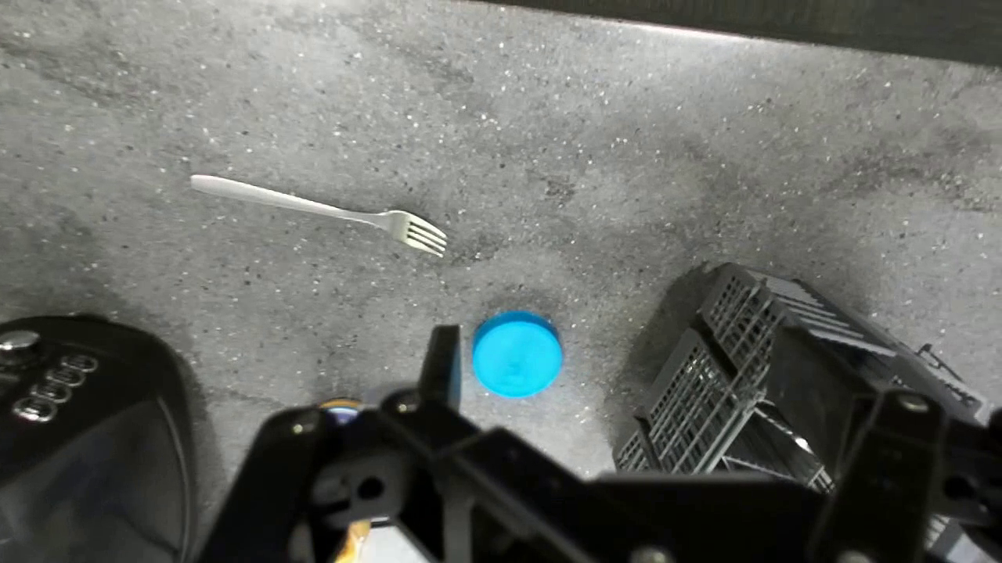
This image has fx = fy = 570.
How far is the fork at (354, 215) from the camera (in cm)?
39.8
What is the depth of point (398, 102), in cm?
39.1
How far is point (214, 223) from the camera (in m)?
0.419
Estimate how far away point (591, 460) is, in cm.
52.9
